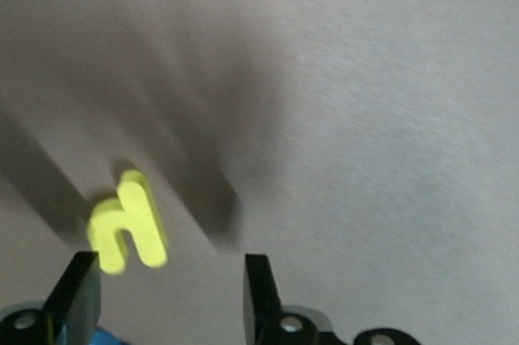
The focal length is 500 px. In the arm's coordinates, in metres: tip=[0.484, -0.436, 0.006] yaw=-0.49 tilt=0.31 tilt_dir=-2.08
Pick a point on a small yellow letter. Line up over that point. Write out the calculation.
Small yellow letter: at (130, 213)
Where the gripper would land: (173, 267)
Offset right in the picture ≈ -0.012 m
Offset up in the picture ≈ 0.029 m
Picture right, in the arm's axes = (cos(yaw), sin(yaw)) = (cos(-0.49), sin(-0.49)) = (0.882, -0.471)
Picture up, in the arm's axes = (-sin(yaw), cos(yaw)) = (0.471, 0.882)
Move = offset right × picture right + offset up × picture up = -0.012 × (0.882, -0.471) + 0.029 × (0.471, 0.882) = (0.003, 0.031) m
Target = tip + move = (0.484, -0.436) + (0.003, 0.031) = (0.487, -0.405) m
Distance to move = √(0.003² + 0.031²) = 0.031 m
Lined up before moving (within 0.02 m)? 0.031 ≥ 0.02, so no
